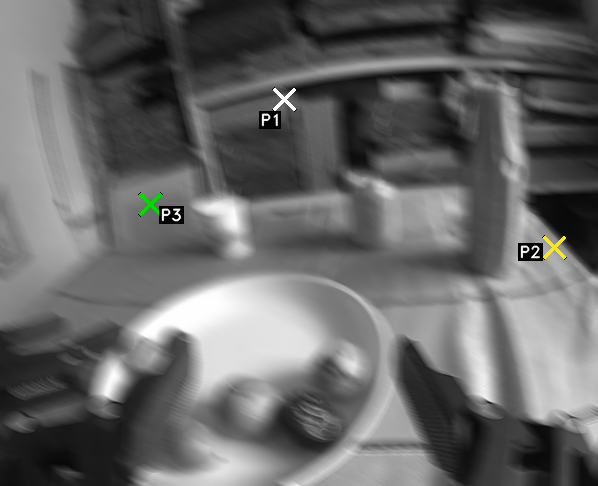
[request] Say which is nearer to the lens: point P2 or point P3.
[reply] point P2
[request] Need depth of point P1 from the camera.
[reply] around 123.2 centimetres
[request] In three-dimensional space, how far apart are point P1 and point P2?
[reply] around 115.4 centimetres
